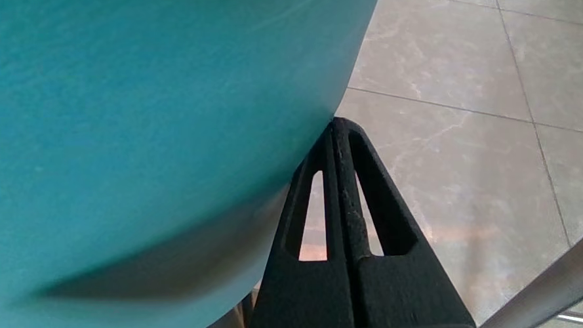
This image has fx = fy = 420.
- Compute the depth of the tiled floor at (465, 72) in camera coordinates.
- 4.1ft
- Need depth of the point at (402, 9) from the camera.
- 4.8ft
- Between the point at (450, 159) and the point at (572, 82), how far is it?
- 1.9ft
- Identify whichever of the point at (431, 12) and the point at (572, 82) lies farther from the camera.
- The point at (431, 12)
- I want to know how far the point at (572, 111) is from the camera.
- 3.8ft
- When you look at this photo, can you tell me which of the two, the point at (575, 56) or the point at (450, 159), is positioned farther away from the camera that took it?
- The point at (575, 56)
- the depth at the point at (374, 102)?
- 3.7ft
